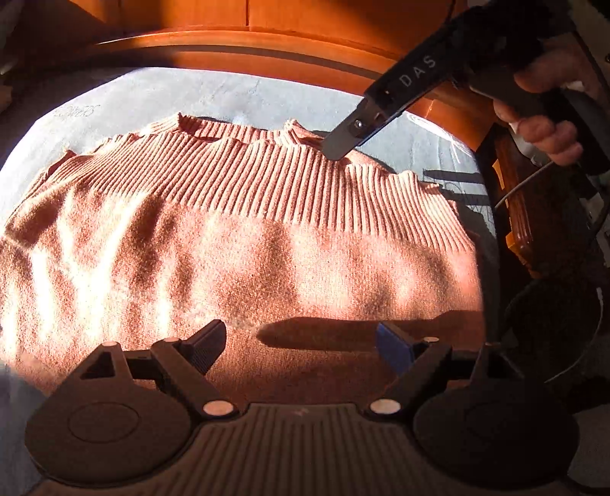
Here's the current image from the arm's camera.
deeper of the spot at 203,135 and the spot at 67,254 - the spot at 203,135
the spot at 175,333 z-depth - 17.9 cm
the spot at 180,85 z-depth - 34.2 cm
depth of the spot at 474,384 - 6.2 cm
the spot at 342,267 distance from viewpoint - 21.0 cm
the spot at 359,222 distance to camera - 22.7 cm
